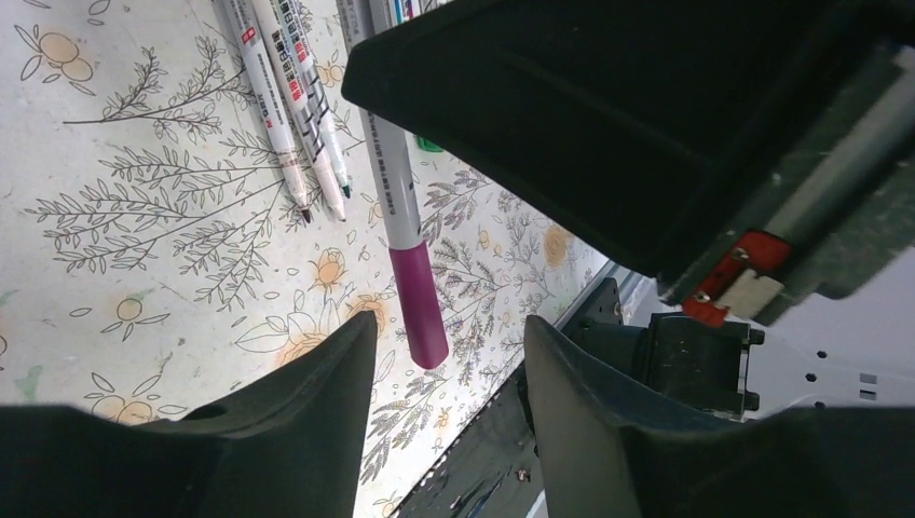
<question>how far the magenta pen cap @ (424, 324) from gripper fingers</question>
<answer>1.4 cm</answer>
